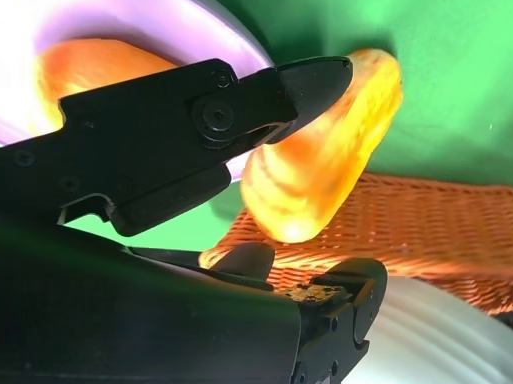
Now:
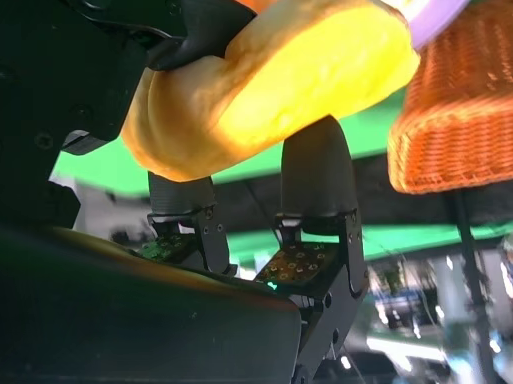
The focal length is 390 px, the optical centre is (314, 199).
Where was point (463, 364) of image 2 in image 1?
out of view
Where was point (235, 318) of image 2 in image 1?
on the gripper
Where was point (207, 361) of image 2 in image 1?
on the gripper
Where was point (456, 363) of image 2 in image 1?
out of view
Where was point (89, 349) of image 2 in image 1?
on the gripper
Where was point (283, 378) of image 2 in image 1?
on the gripper
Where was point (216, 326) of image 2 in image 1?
on the gripper
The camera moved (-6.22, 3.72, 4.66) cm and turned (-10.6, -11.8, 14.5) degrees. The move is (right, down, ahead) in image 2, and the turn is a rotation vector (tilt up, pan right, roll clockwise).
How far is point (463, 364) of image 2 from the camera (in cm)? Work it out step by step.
Match in image 1: out of view, so can't triangulate
Depth by eye ≈ 126.6 cm
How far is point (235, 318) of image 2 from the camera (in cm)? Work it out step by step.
Match in image 1: it moves with the camera, so can't triangulate
Depth by eye ≈ 6.5 cm
